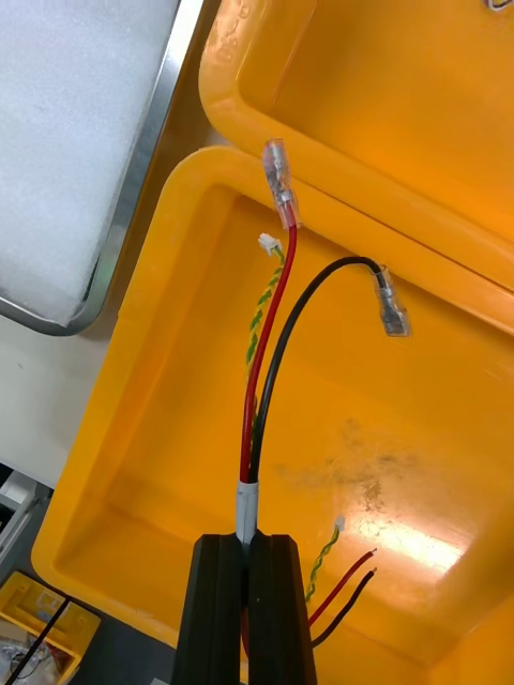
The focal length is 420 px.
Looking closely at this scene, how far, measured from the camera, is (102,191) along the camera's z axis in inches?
9.47

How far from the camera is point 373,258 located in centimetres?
17.4

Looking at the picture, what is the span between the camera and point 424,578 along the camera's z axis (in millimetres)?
312

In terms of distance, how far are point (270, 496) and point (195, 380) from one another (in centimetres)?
10.3

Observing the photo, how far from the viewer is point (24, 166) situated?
0.247m

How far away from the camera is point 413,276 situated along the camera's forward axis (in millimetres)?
174

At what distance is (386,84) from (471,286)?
0.112 metres

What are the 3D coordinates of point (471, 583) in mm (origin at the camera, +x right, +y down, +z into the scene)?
(164, 178, 307)

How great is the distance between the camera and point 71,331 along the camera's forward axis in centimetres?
25.4

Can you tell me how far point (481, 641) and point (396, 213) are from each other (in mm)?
332

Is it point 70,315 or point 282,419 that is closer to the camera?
point 70,315

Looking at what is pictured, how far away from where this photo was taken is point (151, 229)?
186mm

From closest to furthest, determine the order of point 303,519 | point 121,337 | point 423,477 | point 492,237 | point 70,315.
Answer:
point 492,237 → point 121,337 → point 70,315 → point 423,477 → point 303,519

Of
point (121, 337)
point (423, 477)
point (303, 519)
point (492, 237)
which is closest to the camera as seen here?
point (492, 237)

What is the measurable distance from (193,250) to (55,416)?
0.193 m

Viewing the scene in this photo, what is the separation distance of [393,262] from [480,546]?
0.777 feet

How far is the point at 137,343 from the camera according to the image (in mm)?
208

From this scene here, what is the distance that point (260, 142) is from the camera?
0.543ft

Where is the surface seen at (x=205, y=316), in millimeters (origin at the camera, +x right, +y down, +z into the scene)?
(-27, -16, 268)

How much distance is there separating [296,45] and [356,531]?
30.6cm

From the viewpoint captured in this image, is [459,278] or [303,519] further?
[303,519]

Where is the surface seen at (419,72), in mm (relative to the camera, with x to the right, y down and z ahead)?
(83, -130, 201)
